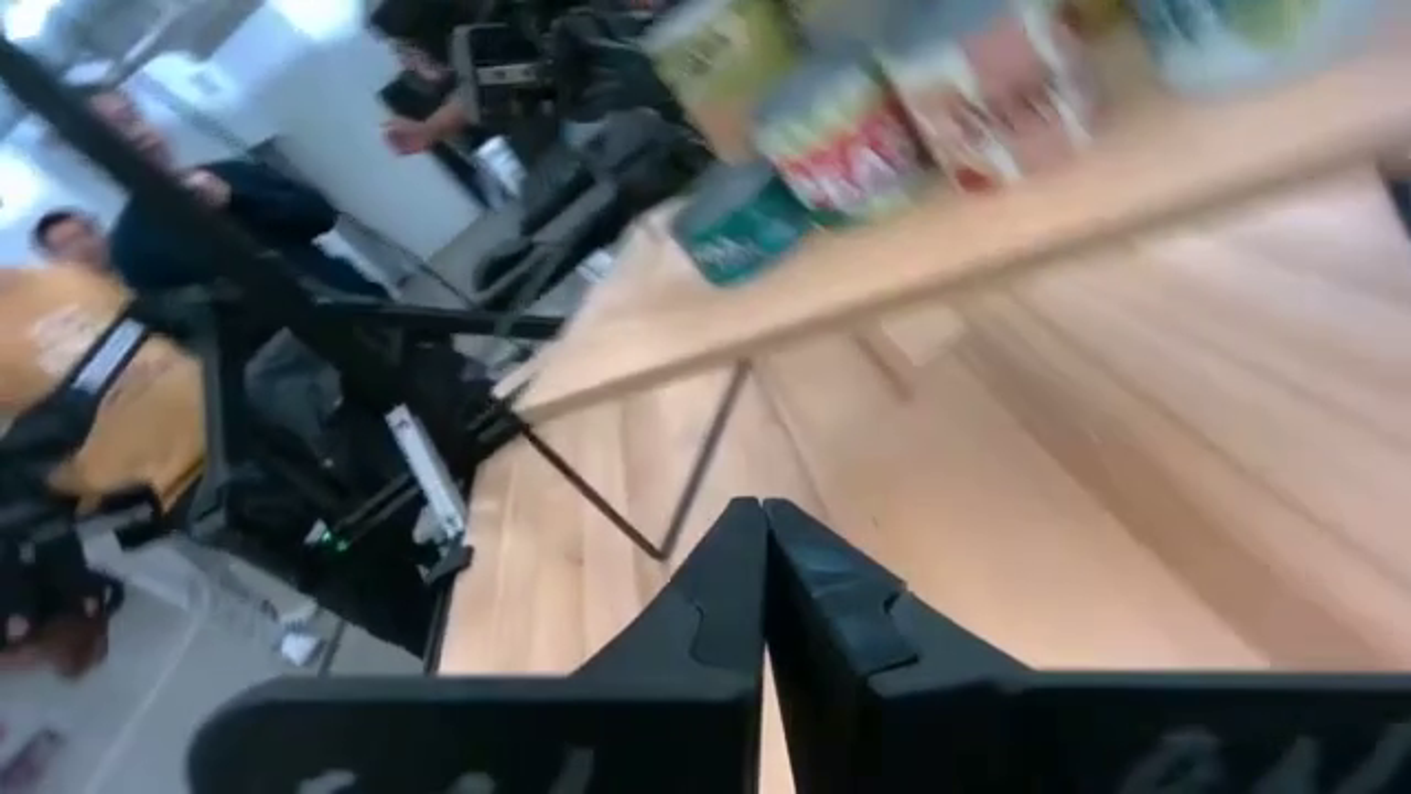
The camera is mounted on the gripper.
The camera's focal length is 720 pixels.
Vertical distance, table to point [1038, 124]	16.4 cm
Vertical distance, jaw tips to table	21.3 cm
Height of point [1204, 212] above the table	14.1 cm
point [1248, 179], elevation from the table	14.6 cm
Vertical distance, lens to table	28.4 cm
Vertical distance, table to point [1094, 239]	14.3 cm
